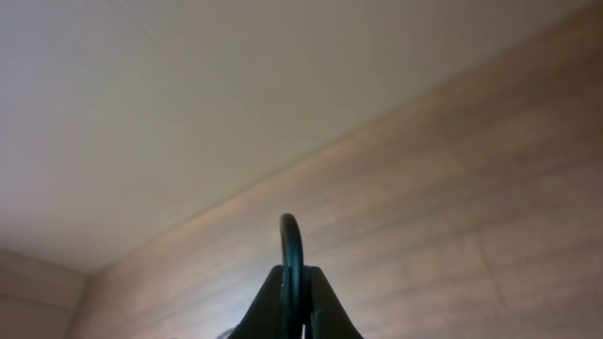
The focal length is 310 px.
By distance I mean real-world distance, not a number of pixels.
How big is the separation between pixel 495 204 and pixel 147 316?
2.496 feet

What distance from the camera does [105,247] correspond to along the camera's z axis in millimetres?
887

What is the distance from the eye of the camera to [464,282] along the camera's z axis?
0.39m

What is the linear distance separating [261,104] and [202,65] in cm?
12.5

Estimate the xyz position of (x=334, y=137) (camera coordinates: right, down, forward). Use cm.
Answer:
(7.8, -6.8, 65.6)

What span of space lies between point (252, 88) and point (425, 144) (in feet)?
1.05

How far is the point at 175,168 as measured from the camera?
2.214ft

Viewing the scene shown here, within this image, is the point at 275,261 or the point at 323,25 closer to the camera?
the point at 323,25

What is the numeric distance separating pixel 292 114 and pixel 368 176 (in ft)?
0.62

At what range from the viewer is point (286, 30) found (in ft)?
1.56

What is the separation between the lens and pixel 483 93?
520 millimetres

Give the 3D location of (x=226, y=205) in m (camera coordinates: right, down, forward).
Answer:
(-0.181, 0.093, 0.769)

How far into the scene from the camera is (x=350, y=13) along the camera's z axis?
0.47m

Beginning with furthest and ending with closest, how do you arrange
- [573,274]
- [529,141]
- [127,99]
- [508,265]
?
1. [127,99]
2. [529,141]
3. [508,265]
4. [573,274]

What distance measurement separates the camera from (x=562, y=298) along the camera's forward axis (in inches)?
13.09

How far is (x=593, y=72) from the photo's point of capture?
436 mm

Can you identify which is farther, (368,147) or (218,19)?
(368,147)
